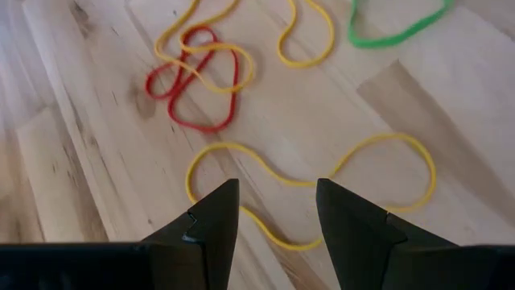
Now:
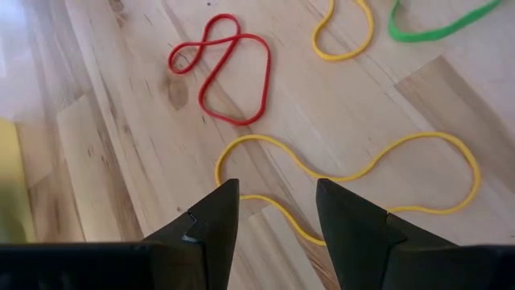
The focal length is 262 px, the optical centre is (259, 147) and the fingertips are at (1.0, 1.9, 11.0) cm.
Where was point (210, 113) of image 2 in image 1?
[180, 122]
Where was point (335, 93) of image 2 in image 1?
[301, 98]
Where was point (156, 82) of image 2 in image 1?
[123, 93]
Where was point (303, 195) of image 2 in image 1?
[273, 201]
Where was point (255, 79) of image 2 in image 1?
[223, 87]
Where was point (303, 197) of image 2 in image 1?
[273, 204]
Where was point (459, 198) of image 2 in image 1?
[418, 196]
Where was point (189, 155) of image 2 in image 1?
[160, 169]
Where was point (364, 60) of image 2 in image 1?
[326, 66]
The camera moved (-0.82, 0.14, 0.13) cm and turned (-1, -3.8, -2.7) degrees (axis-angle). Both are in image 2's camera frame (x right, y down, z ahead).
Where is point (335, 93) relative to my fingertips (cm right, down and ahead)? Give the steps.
Match in image 1: (301, 98)
Lens distortion: small, but there's too little parallax to triangulate reliably
Estimated depth ≈ 15.5 cm
Right of the camera = (x - centre x) × depth / focal length = (335 - 259) × 15.5 / 262 = 4.5 cm
Down from the camera = (y - centre y) × depth / focal length = (93 - 147) × 15.5 / 262 = -3.2 cm
Offset = (right, down, depth) - fingertips = (4.5, -3.2, 15.5) - (1.0, 1.9, 11.0) = (3.5, -5.1, 4.5) cm
Is that point where the fingertips would close? no
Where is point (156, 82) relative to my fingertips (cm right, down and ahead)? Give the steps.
Match in image 1: (123, 93)
Lens distortion: small
With the camera's turn undone = (123, 93) rotated by (1, 3.8, 2.7) degrees = (147, 84)
Disparity in x = 147 - 156 = -9 px, too small to triangulate
Estimated depth ≈ 20.0 cm
Right of the camera = (x - centre x) × depth / focal length = (156 - 259) × 20.0 / 262 = -7.9 cm
Down from the camera = (y - centre y) × depth / focal length = (82 - 147) × 20.0 / 262 = -5.0 cm
Offset = (right, down, depth) - fingertips = (-7.9, -5.0, 20.0) - (1.0, 1.9, 11.0) = (-8.9, -6.9, 9.0) cm
Is that point where the fingertips would close? no
